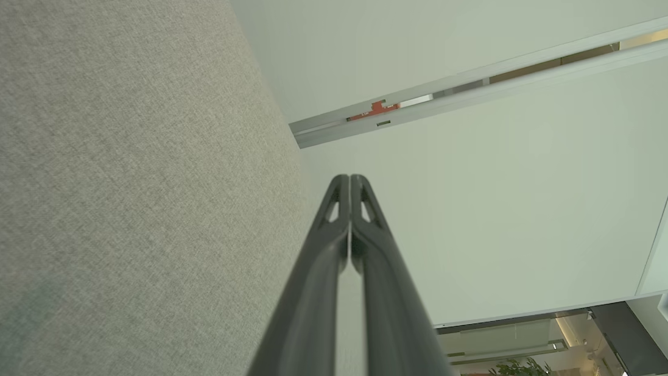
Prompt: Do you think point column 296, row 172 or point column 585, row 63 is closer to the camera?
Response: Point column 296, row 172

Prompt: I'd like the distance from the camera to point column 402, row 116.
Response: 28.8 inches

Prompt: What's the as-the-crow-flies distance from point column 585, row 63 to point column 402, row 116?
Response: 16.4 inches

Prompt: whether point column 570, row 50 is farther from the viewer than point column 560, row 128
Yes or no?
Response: No

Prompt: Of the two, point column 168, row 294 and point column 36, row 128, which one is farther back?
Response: Point column 168, row 294

